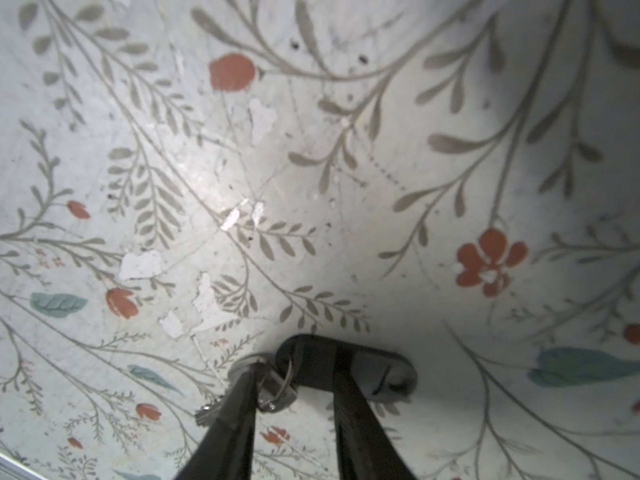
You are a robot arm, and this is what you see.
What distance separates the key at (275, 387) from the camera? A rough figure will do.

9 cm

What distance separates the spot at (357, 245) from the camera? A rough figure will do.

8 cm

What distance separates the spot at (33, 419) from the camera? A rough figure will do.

12 cm

